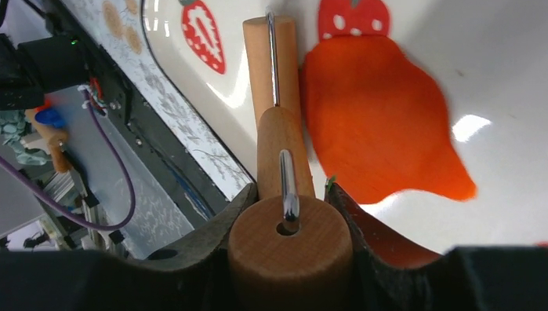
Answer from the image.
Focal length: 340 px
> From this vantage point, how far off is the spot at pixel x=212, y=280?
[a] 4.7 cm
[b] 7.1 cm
[b] 7.1 cm
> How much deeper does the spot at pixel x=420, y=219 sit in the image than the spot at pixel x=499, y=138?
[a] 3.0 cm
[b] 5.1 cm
[b] 5.1 cm
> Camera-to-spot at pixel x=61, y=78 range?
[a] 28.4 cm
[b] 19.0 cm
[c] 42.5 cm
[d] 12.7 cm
[c] 42.5 cm
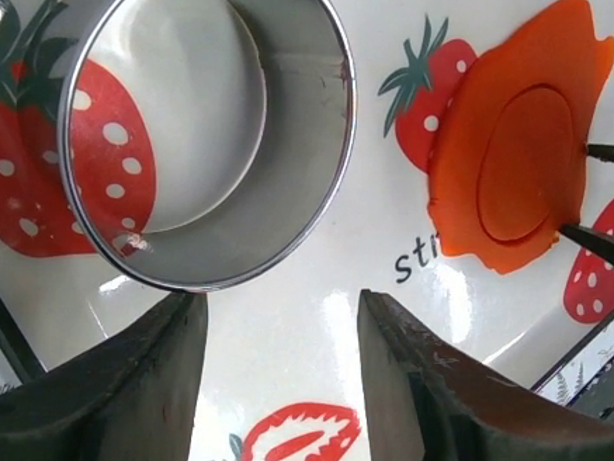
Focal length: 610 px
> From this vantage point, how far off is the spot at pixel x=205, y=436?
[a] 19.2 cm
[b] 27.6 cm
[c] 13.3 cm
[a] 19.2 cm
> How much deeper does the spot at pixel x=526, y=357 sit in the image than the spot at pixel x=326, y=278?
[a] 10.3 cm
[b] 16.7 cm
[a] 10.3 cm
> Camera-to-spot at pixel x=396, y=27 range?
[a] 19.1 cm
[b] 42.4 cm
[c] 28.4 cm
[a] 19.1 cm
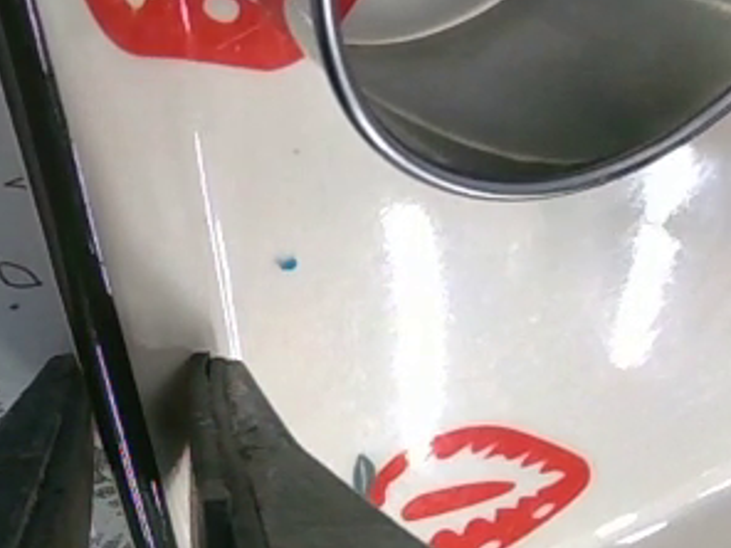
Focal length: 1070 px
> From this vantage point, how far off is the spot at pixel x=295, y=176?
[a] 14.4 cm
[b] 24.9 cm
[a] 14.4 cm
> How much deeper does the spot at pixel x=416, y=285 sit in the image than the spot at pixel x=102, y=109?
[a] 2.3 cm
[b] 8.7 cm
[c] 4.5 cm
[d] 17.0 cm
[c] 4.5 cm
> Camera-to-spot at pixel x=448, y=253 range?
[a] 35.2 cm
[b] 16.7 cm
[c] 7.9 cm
[b] 16.7 cm
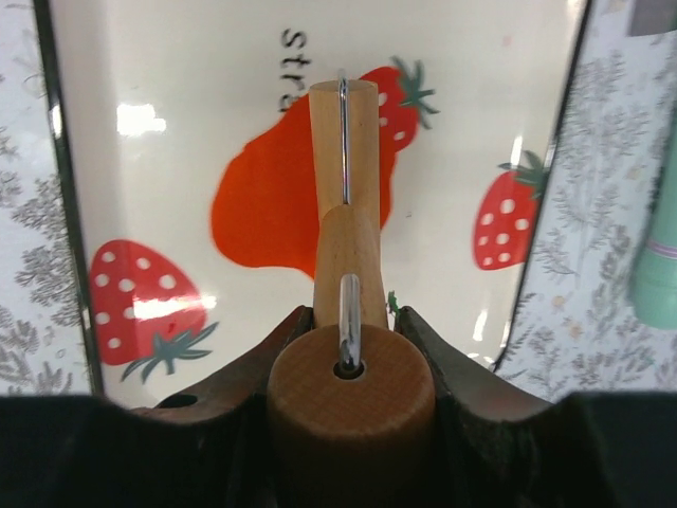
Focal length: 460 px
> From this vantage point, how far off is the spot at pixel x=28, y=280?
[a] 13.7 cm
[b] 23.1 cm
[b] 23.1 cm
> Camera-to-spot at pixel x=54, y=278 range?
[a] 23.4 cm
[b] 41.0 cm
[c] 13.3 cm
[a] 23.4 cm
